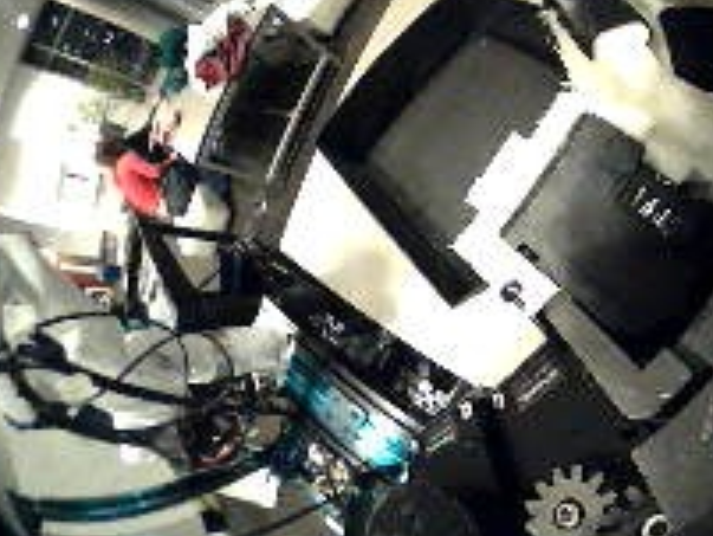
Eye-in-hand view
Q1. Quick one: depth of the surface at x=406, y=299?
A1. About 0.49 meters from the camera.

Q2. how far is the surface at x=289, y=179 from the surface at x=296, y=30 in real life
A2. roughly 0.93 meters

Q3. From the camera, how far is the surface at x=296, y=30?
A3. The depth is 1.14 meters.

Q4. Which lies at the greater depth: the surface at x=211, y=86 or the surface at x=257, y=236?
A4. I'd go with the surface at x=257, y=236.

